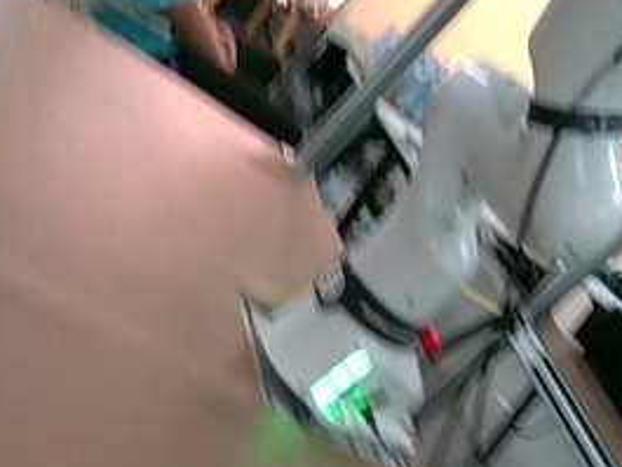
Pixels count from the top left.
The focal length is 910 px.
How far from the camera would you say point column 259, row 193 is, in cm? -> Point column 259, row 193 sits about 149.0 centimetres away.
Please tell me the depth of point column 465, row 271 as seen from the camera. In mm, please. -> Roughly 1021 millimetres from the viewpoint.
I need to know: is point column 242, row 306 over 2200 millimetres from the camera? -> no
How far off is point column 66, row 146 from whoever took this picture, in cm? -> Close to 112.8 centimetres.
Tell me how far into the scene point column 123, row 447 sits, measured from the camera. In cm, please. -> Estimated at 76.1 centimetres.
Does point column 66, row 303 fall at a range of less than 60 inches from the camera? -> yes
